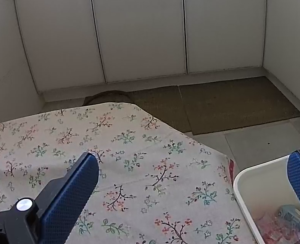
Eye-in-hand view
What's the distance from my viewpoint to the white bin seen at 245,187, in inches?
14.9 inches, roughly.
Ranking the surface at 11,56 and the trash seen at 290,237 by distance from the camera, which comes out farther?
That's the surface at 11,56.
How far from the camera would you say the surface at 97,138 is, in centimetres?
50.8 centimetres, roughly.
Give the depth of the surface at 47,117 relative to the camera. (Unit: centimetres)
Estimated at 58.2 centimetres.
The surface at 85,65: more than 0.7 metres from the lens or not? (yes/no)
yes
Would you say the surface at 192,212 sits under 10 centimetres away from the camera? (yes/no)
no
